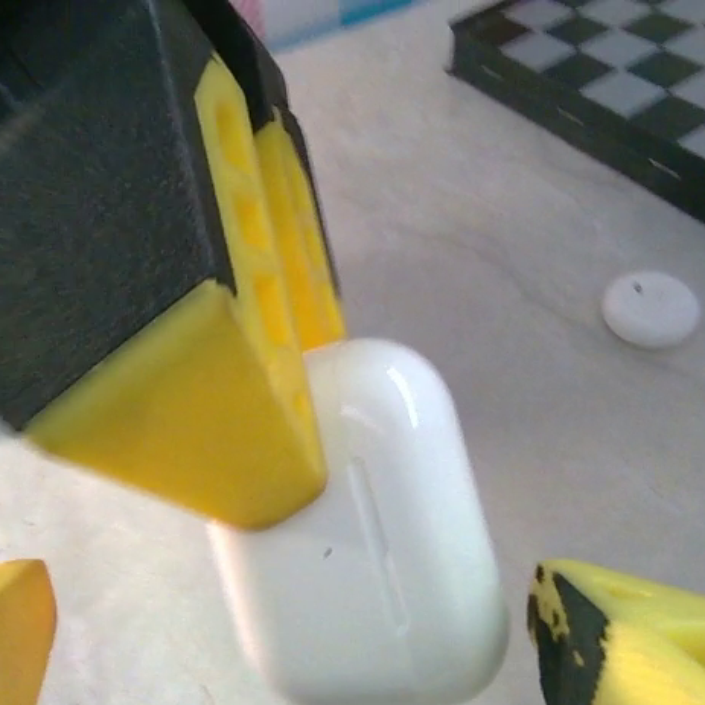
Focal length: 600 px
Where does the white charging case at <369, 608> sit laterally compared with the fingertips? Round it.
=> Estimate: 1 cm to the right.
